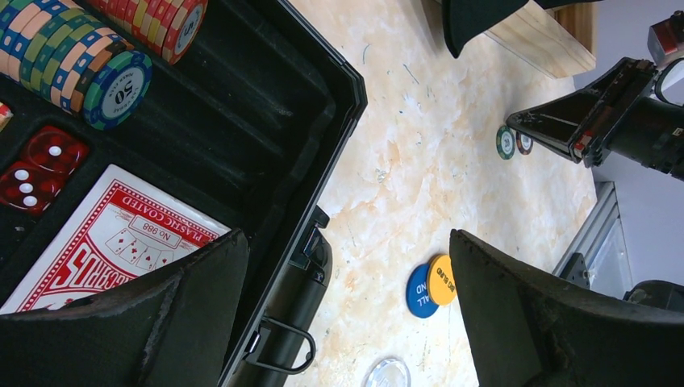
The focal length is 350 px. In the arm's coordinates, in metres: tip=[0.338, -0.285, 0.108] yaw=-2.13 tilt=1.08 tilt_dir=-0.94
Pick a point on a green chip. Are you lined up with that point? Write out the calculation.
Green chip: at (41, 38)
Going straight down, the gripper lands at: (300, 236)
Error right in the picture ≈ -0.109 m
Error up in the picture ≈ 0.073 m
Picture right, in the arm's axes = (cos(yaw), sin(yaw)) = (cos(-2.13), sin(-2.13)) = (-0.531, -0.848)
Picture up, in the arm's axes = (-sin(yaw), cos(yaw)) = (0.848, -0.531)
Move = error right × picture right + error up × picture up = -0.109 × (-0.531, -0.848) + 0.073 × (0.848, -0.531) = (0.120, 0.054) m
Goal = tip + move = (0.338, -0.285) + (0.120, 0.054) = (0.458, -0.231) m
Distance to move = √(0.120² + 0.054²) = 0.132 m
Lined up (within 0.02 m)? 0.132 ≥ 0.02, so no
